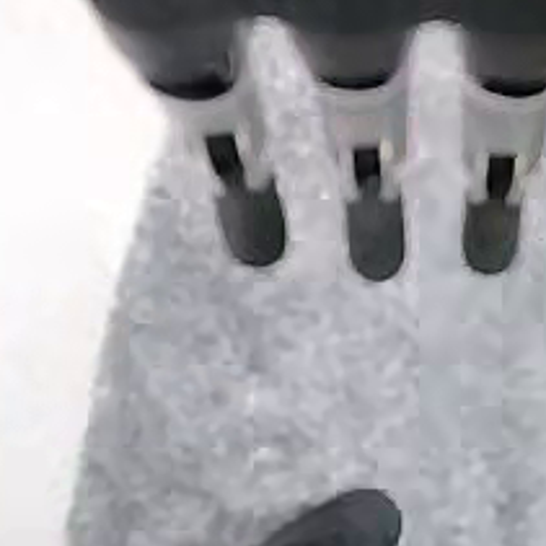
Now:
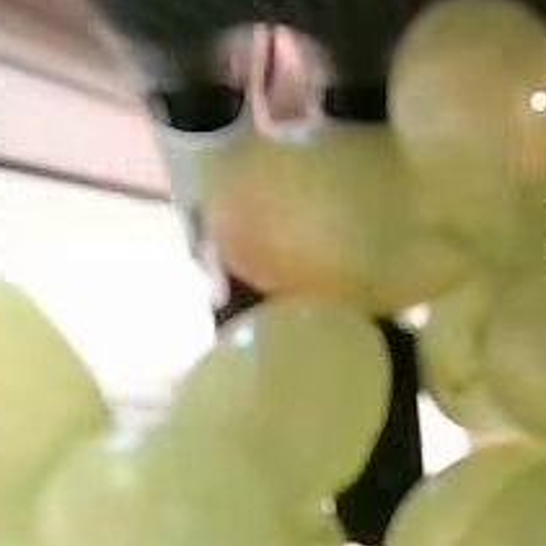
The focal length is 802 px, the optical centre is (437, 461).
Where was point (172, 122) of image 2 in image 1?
on the gripper
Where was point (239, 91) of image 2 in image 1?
on the gripper
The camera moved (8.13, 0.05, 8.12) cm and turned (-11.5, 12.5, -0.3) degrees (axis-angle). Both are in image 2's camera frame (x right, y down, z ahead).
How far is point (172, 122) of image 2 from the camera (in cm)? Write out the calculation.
Match in image 1: it moves with the camera, so can't triangulate
Depth by eye: about 8.3 cm
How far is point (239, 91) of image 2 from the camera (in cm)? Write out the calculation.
Match in image 1: it moves with the camera, so can't triangulate
Depth by eye: about 7.6 cm
